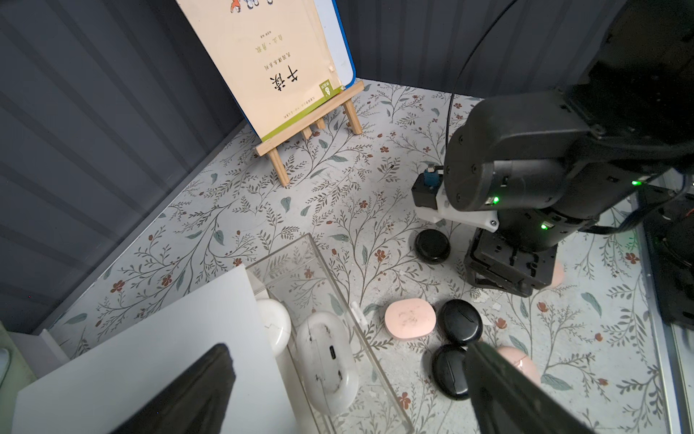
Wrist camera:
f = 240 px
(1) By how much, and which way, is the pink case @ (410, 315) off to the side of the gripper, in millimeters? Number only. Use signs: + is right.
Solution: +73
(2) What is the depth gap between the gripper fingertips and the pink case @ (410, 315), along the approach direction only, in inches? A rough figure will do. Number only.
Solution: 5
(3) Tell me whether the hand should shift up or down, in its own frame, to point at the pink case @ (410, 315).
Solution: down
